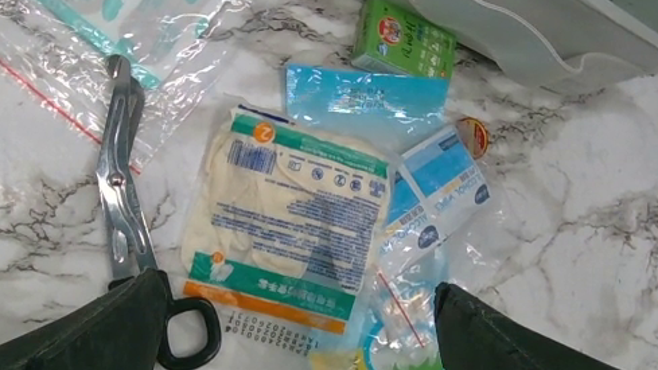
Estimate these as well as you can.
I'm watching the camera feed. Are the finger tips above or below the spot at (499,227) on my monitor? below
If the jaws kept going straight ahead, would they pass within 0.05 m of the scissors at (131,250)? no
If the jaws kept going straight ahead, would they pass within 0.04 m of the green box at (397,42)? no
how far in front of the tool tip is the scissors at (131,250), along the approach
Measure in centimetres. roughly 6.2 cm
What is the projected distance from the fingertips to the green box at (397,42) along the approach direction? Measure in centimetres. roughly 17.7 cm
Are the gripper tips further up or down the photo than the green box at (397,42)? down
